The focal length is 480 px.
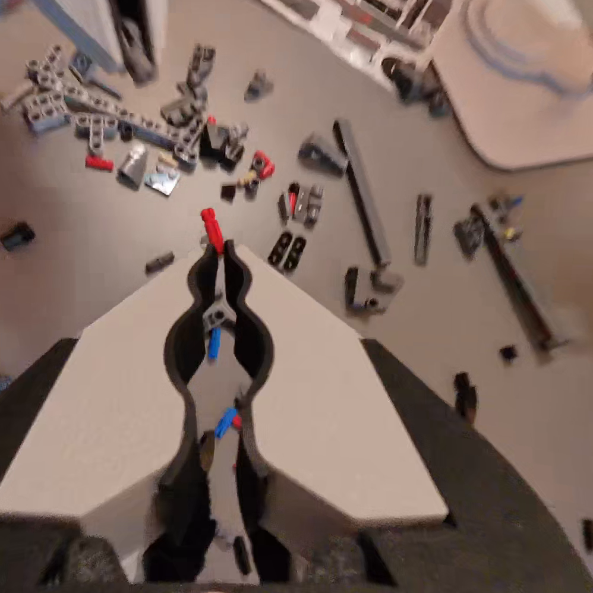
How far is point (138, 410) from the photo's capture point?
7.5 centimetres

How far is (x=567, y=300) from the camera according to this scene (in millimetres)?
356

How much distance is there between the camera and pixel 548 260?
36.1 centimetres

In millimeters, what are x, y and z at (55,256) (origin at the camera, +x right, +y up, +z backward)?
(-128, 21, -234)

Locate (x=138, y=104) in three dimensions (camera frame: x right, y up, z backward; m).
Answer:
(-0.099, 0.118, -0.279)

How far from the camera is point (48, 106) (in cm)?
24.8

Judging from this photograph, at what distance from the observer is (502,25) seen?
405 millimetres

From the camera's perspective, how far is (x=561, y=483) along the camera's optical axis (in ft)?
1.013

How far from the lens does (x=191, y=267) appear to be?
0.377 feet

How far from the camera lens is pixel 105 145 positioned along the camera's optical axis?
0.863 ft

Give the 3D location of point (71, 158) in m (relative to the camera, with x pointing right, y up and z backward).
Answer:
(-0.130, 0.079, -0.252)

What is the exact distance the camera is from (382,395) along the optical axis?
0.281ft
